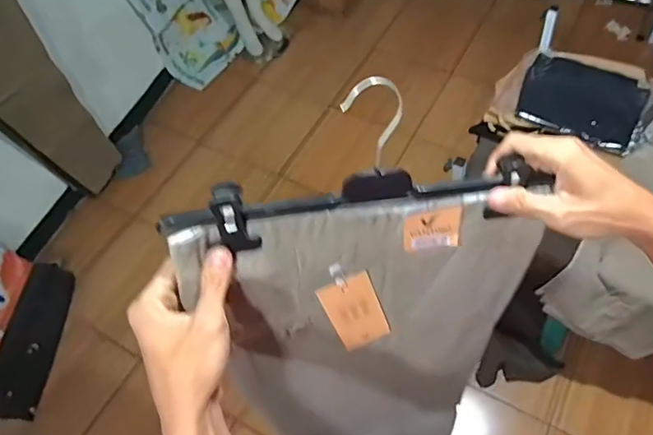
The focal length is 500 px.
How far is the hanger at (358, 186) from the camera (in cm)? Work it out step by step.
Edges: (163, 236), (521, 159)
Actual size ≈ 29.5 cm
Size in the image = √((521 − 163)² + (236 − 159)²) = 366 px
Depth = focal length × actual size / size in the image = 500 × 29.5 / 366 = 40.3 cm
